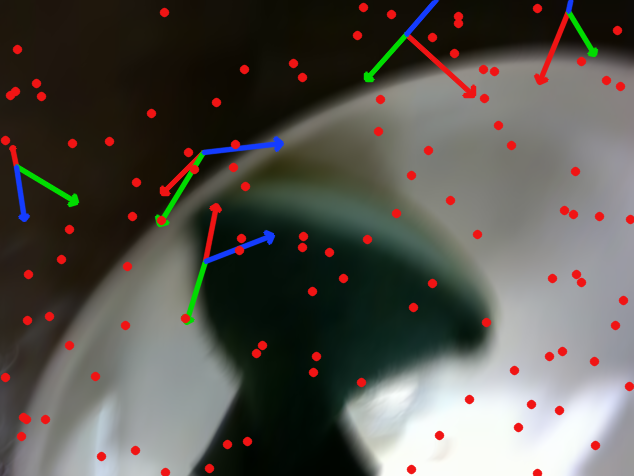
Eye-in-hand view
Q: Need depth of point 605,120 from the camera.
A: 4.2 inches.
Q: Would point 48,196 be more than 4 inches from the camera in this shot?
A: No.
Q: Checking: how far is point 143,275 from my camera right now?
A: 3.4 inches.
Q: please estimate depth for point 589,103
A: 4.1 inches.
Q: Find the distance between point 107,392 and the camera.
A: 3.7 inches.
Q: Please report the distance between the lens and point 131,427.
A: 3.9 inches.
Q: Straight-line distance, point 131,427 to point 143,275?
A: 1.6 inches.
